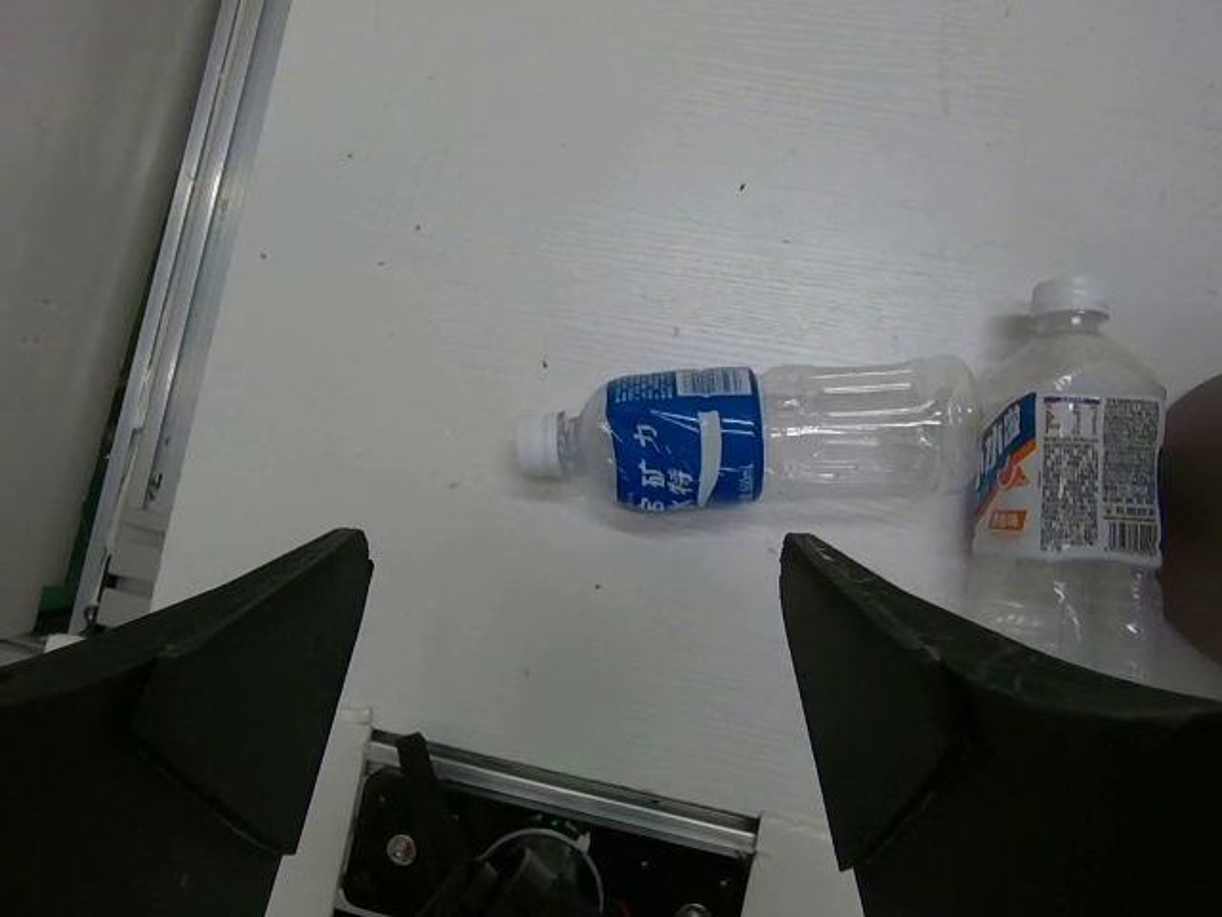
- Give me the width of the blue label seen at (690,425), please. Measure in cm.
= 6.6
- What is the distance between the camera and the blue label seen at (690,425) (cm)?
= 33.0
